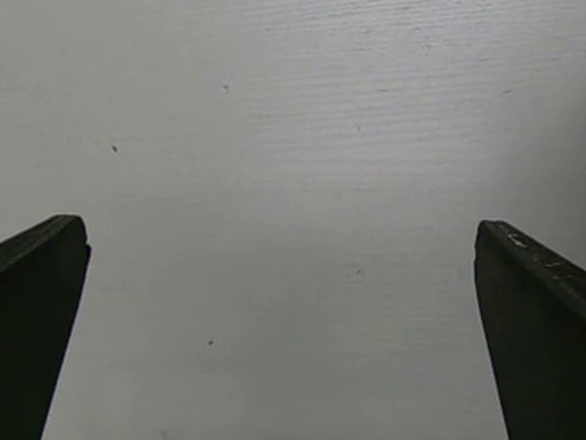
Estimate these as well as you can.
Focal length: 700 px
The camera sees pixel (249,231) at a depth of 39 cm.
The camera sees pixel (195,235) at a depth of 39 cm.
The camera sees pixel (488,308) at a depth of 14 cm.
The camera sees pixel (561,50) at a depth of 36 cm.
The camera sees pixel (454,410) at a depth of 38 cm.
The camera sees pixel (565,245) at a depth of 37 cm.
